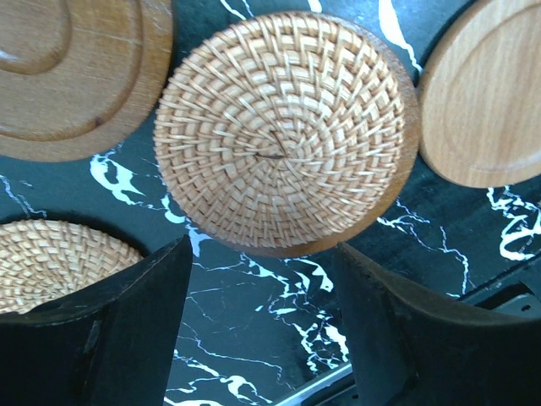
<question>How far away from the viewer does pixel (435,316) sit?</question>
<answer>It's about 6.4 centimetres away.</answer>
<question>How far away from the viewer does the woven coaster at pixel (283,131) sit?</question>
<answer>It's about 12.5 centimetres away.</answer>
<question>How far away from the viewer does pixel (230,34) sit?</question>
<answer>It's about 10.7 centimetres away.</answer>
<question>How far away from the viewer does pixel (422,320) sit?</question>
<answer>It's about 6.4 centimetres away.</answer>
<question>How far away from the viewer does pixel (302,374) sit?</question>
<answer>It's about 25.2 centimetres away.</answer>
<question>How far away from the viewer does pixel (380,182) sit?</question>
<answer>It's about 14.2 centimetres away.</answer>
